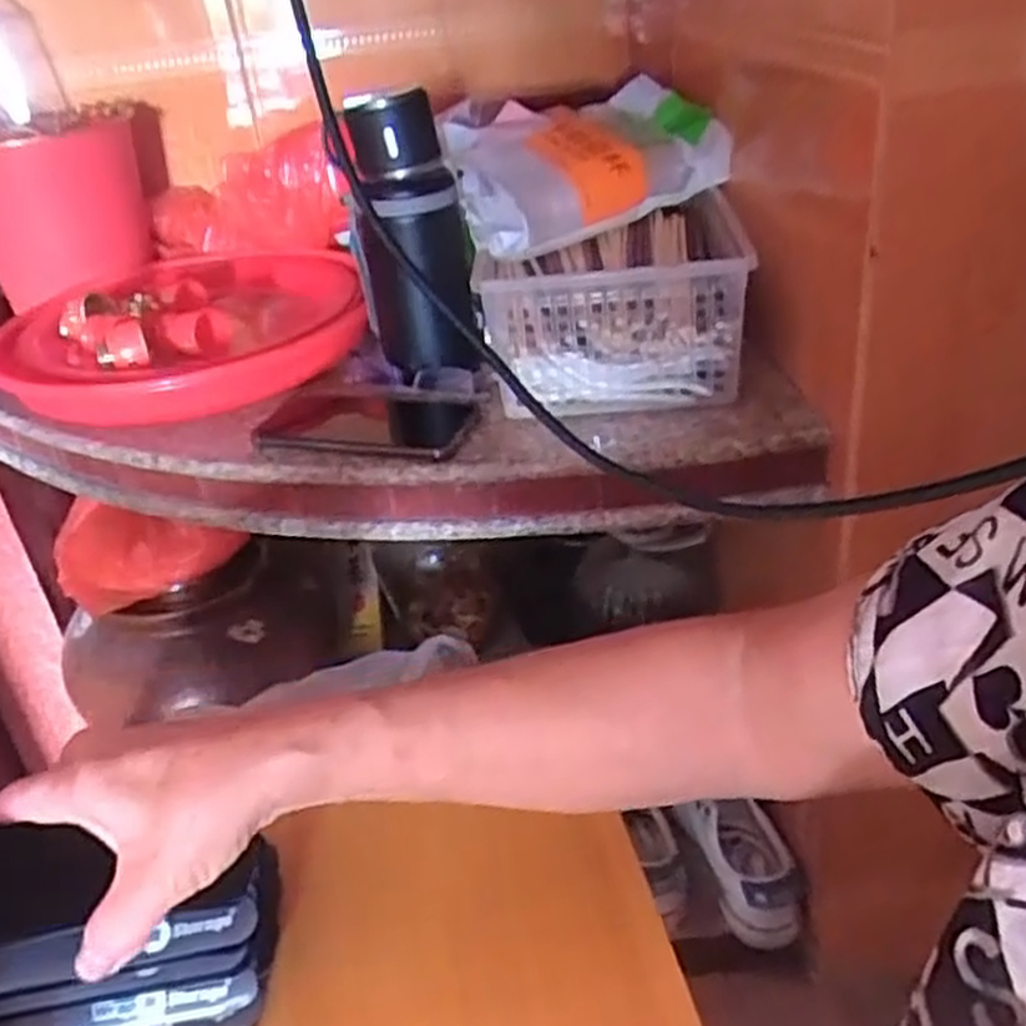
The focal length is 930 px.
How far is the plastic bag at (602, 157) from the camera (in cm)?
80.8
